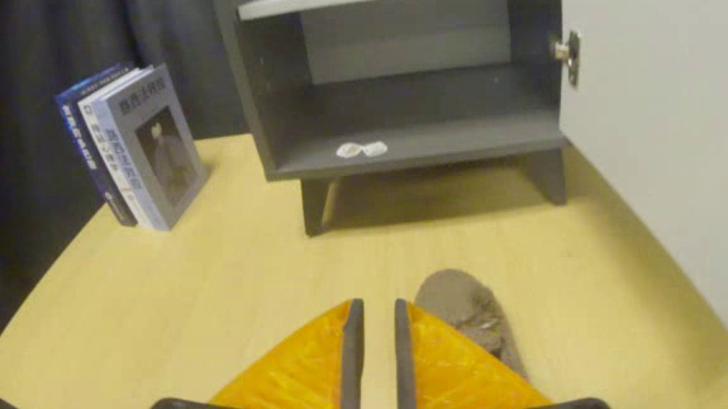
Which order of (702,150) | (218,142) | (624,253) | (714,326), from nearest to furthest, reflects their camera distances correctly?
(702,150) < (714,326) < (624,253) < (218,142)

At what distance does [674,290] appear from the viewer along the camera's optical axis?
0.363 metres

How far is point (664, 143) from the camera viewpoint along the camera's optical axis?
0.246 metres

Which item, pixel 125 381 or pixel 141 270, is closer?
pixel 125 381

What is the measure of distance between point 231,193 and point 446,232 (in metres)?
0.362

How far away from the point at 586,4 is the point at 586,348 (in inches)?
14.81

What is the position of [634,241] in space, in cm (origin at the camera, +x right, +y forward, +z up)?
(33.4, 44.0, -6.7)

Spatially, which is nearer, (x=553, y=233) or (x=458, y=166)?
(x=553, y=233)

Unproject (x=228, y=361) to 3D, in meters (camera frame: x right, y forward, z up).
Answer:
(-0.145, 0.400, -0.197)

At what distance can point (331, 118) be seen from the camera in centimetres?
56.7

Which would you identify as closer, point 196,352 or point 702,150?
point 702,150

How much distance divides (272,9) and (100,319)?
0.489m

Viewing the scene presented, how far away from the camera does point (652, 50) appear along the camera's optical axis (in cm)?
22.4

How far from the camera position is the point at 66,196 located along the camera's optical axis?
2.454ft

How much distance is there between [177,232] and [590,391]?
586 mm

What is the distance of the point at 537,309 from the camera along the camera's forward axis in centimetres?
39.9

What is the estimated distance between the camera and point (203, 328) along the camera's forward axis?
44.0 centimetres

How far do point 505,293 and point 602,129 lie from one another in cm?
22.1

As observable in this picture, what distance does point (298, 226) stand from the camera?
0.578 metres

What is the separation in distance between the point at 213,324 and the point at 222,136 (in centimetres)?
61.2

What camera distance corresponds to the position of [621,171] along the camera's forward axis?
0.321 meters

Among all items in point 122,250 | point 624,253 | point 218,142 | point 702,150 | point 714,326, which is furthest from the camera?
point 218,142

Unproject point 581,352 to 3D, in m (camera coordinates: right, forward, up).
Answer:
(0.204, 0.342, -0.175)
